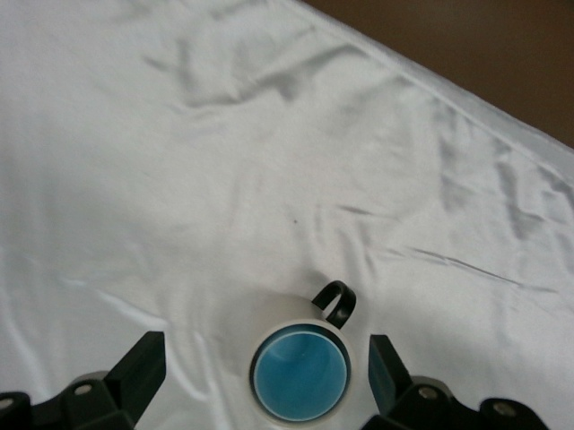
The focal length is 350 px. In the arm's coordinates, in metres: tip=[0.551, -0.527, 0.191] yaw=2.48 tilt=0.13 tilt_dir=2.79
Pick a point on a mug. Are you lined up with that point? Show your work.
Mug: at (306, 396)
Where the gripper would land: (256, 270)
Error right in the picture ≈ 0.040 m
Error up in the picture ≈ -0.102 m
Picture right, in the arm's axes = (cos(yaw), sin(yaw)) = (cos(2.48), sin(2.48)) = (-0.789, 0.614)
Picture up, in the arm's axes = (-sin(yaw), cos(yaw)) = (-0.614, -0.789)
Move = error right * picture right + error up * picture up = 0.040 * (-0.789, 0.614) + (-0.102) * (-0.614, -0.789) = (0.031, 0.105) m
Target = tip + move = (0.551, -0.527) + (0.031, 0.105) = (0.582, -0.422) m
Length of the move = sqrt(0.031^2 + 0.105^2) = 0.109 m
Lined up (within 0.02 m)? 0.109 >= 0.02, so no
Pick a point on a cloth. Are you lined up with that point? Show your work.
Cloth: at (206, 154)
Where the gripper would land: (256, 270)
Error right in the picture ≈ -0.047 m
Error up in the picture ≈ 0.118 m
Picture right, in the arm's axes = (cos(yaw), sin(yaw)) = (cos(2.48), sin(2.48)) = (-0.789, 0.614)
Picture up, in the arm's axes = (-sin(yaw), cos(yaw)) = (-0.614, -0.789)
Move = error right * picture right + error up * picture up = -0.047 * (-0.789, 0.614) + 0.118 * (-0.614, -0.789) = (-0.035, -0.122) m
Target = tip + move = (0.551, -0.527) + (-0.035, -0.122) = (0.516, -0.649) m
Length of the move = sqrt((-0.035)^2 + (-0.122)^2) = 0.127 m
Lined up (within 0.02 m)? 0.127 >= 0.02, so no
